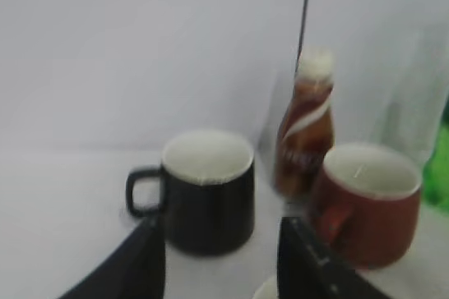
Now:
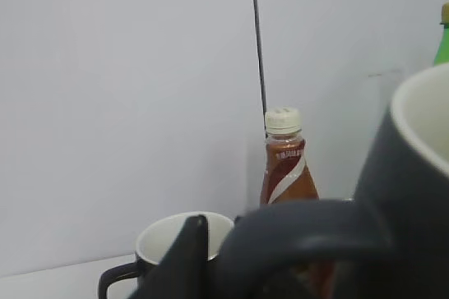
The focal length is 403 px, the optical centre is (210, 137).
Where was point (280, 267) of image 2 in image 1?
on the gripper
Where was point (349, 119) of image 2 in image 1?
[383, 63]
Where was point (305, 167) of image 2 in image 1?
[328, 109]
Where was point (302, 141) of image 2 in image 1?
[330, 86]
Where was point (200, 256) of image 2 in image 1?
on the gripper
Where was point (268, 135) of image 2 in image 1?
[298, 72]
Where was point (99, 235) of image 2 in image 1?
[128, 133]
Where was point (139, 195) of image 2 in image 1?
[168, 104]
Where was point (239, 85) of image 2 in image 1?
[281, 14]
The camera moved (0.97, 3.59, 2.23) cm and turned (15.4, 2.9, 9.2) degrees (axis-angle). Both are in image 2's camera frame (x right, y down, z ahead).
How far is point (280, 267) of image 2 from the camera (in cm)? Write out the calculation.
In image 1: it moves with the camera, so can't triangulate
Depth by eye ≈ 8.2 cm
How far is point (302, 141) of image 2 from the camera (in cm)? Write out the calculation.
In image 1: (330, 86)
Lens distortion: small
Corrected for the turn = (330, 86) rotated by (-15.4, -2.9, -9.2) degrees = (307, 178)
Disparity in y = 178 − 141 = 37 px
Pixels from centre = 178 − 137 = 41 px
Depth = (focal length × move down − pixels from centre × move ahead) / disparity = (403 × 3.59 − 41 × 2.23) / 37 = (1446.77 − 91.43) / 37 = 1355.34 / 37 = 36.6 cm
